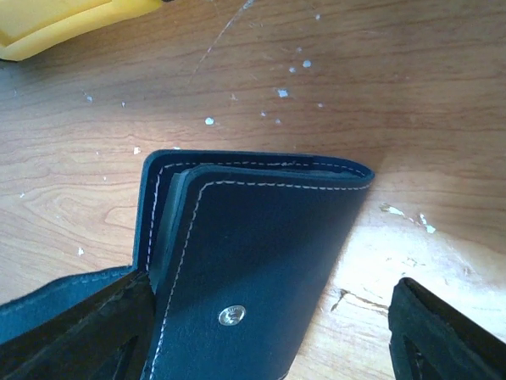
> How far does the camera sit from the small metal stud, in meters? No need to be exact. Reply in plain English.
Around 0.10 m.
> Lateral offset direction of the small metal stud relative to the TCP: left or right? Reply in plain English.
It's left for the small metal stud.
